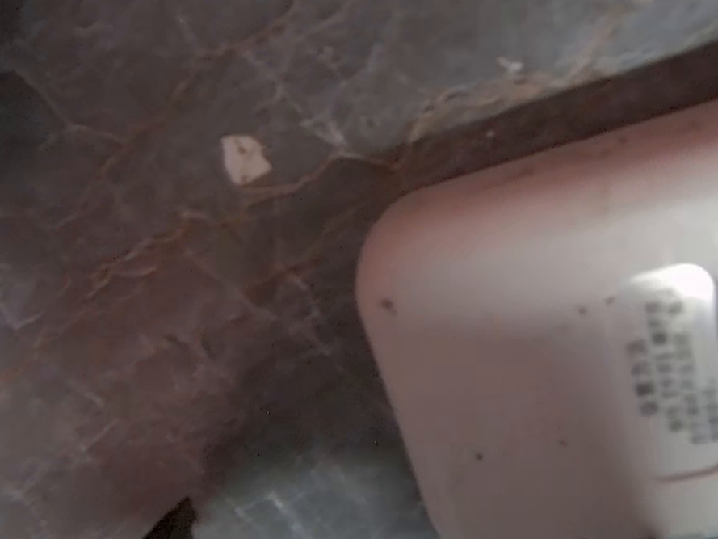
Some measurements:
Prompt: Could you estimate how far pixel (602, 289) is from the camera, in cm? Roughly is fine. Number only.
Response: 6

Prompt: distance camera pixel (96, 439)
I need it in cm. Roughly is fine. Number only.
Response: 10

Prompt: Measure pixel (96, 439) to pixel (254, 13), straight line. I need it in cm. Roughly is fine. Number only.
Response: 8

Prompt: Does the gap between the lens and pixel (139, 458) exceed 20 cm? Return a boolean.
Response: False

